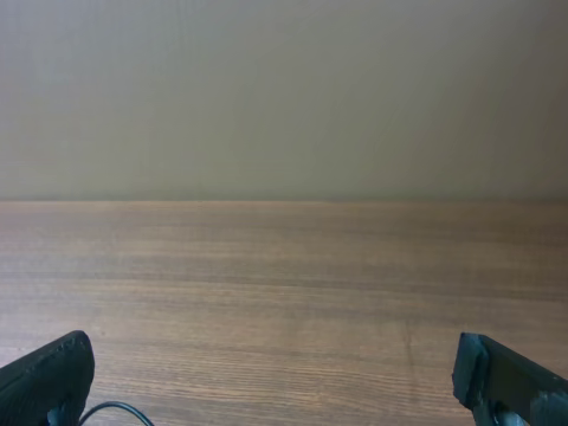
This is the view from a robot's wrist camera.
What is the distance between the camera and the plain wall at pixel (284, 96), in centimetres?
Answer: 57.8 centimeters
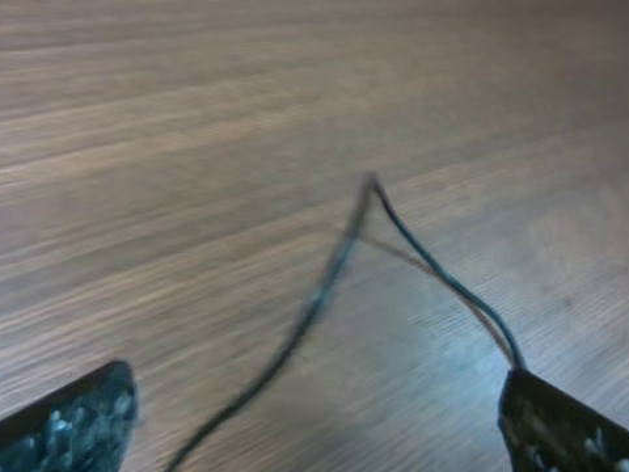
What is the distance between the camera and point (507, 216), in centimetres?
Answer: 24.6 centimeters
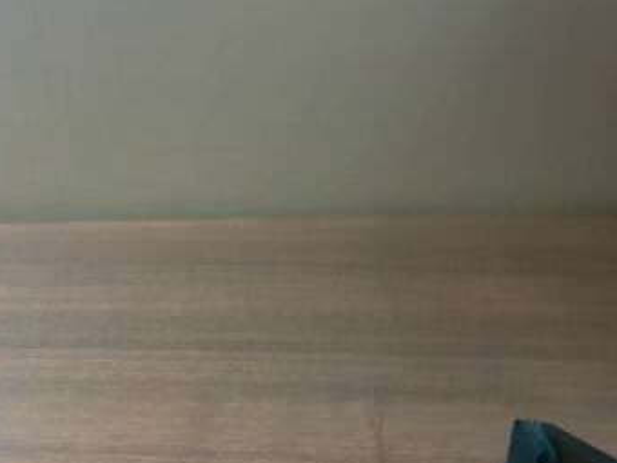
What is the distance between the camera and the plain wall at pixel (244, 55), in centimetres?
Answer: 57.2 centimeters
